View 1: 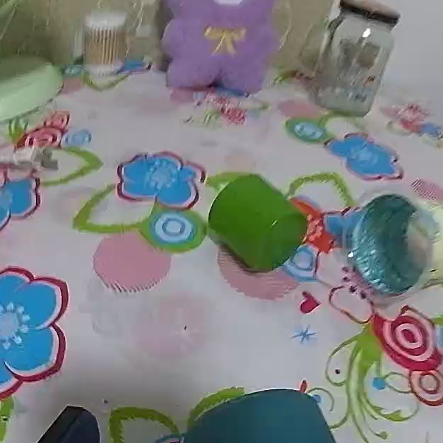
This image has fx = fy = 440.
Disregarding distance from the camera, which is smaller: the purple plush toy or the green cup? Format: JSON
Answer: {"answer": "green cup"}
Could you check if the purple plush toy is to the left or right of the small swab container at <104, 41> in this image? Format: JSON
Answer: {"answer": "right"}
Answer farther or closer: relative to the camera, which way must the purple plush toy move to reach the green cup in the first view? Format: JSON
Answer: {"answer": "closer"}
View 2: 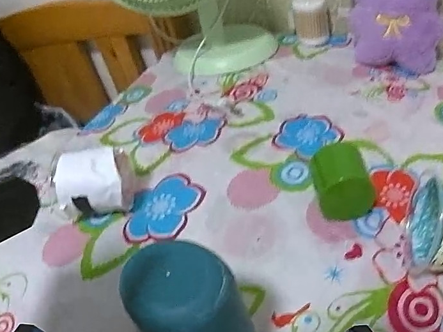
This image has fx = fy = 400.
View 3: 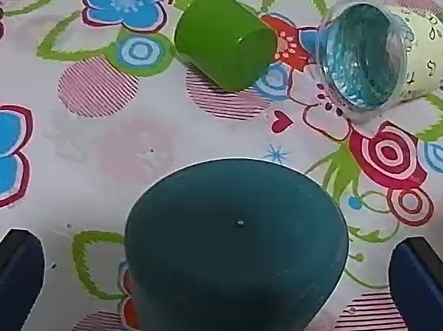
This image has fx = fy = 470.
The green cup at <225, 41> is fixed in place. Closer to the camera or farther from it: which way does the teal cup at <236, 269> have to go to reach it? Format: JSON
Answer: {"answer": "farther"}
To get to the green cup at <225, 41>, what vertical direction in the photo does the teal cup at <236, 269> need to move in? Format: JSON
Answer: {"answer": "up"}
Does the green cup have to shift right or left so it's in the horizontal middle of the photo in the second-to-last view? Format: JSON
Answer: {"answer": "left"}
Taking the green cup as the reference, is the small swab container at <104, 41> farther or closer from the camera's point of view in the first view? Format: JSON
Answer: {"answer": "farther"}
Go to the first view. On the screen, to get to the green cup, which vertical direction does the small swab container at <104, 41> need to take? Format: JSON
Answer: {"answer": "down"}
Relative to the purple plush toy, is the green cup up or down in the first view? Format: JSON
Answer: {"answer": "down"}
